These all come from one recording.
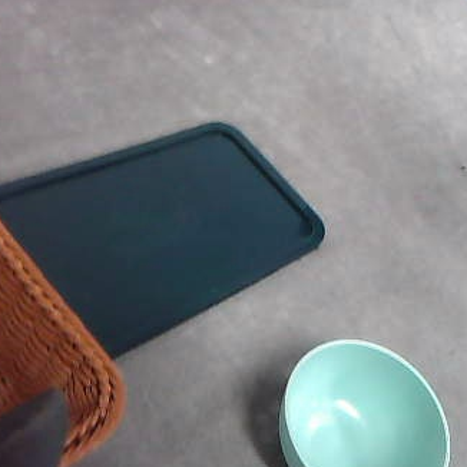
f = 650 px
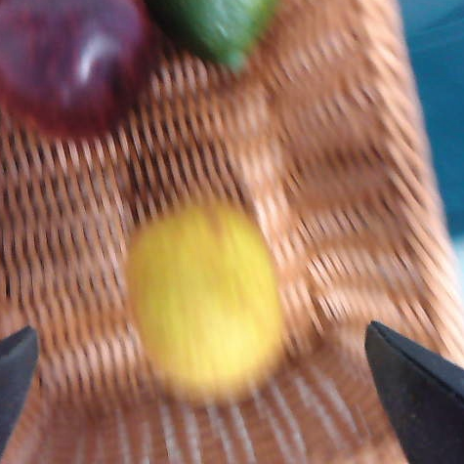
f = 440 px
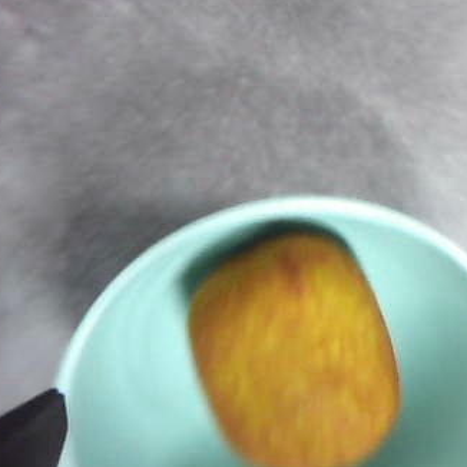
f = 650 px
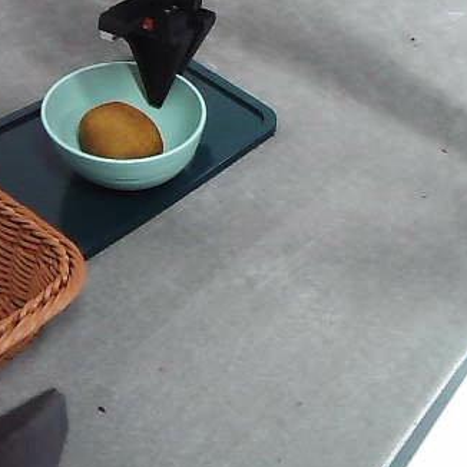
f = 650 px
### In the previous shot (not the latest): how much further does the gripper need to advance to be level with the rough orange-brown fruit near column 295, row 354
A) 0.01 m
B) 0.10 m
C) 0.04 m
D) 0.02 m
C)

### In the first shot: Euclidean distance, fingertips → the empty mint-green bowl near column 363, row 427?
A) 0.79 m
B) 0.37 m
B)

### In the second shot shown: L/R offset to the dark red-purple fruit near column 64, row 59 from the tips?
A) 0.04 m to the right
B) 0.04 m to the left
B)

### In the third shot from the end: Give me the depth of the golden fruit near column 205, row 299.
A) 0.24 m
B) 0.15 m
B)

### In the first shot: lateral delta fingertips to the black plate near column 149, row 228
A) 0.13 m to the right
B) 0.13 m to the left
B)

